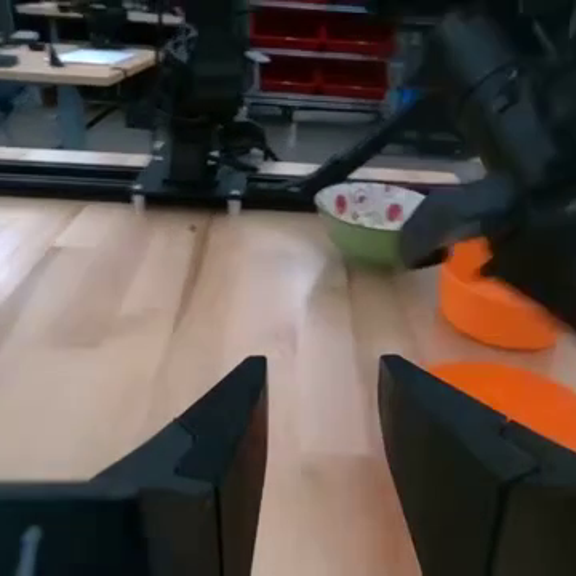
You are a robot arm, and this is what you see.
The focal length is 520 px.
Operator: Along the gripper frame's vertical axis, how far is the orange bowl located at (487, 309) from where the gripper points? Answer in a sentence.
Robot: Go 8.4 cm down.
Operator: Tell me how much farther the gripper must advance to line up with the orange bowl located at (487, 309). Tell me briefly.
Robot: 25.5 cm.
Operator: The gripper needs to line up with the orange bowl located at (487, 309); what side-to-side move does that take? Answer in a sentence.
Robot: My estimate is 14.1 cm right.
